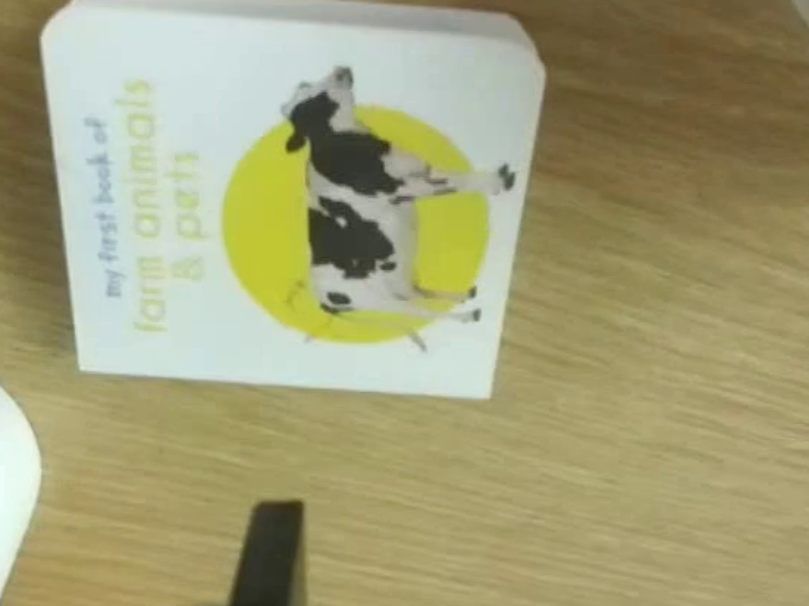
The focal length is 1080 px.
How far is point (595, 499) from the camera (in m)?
0.298
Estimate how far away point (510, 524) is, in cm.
30.2
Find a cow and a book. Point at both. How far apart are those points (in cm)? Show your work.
Cow: at (367, 181), depth ≈ 22.8 cm
Book: at (295, 132), depth ≈ 22.2 cm
Offset across the image ≈ 1.7 cm
Depth offset = 22.8 − 22.2 = 0.6 cm
Distance = √(offset across the image² + depth offset²) = √(1.7² + 0.6²) = 1.8 cm
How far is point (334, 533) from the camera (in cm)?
30.2
